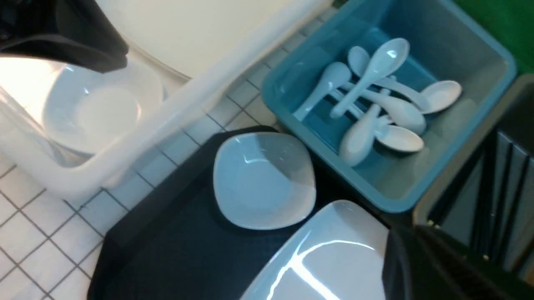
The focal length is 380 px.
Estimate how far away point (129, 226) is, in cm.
42.7
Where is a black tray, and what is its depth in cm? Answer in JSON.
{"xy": [178, 254], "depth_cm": 45.0}
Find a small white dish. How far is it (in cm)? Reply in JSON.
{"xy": [264, 176], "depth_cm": 49.7}
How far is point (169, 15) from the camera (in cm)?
53.0
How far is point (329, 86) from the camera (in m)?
0.540
